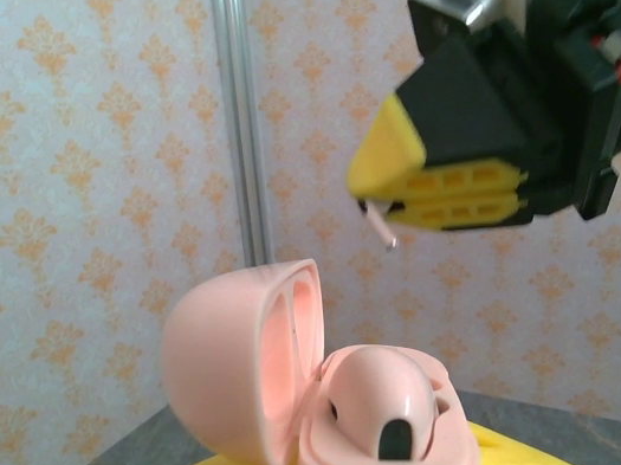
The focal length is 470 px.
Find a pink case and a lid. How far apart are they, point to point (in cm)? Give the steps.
Pink case: at (253, 387), depth ≈ 5.1 cm
Lid: at (243, 336), depth ≈ 5.2 cm
Offset in the image plane ≈ 0.6 cm
Depth offset = 5.2 - 5.1 = 0.1 cm
Distance = √(offset in the image plane² + depth offset²) = √(0.6² + 0.1²) = 0.6 cm
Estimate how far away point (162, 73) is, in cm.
60.6
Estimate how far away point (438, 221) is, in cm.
20.0
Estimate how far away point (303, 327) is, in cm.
7.8
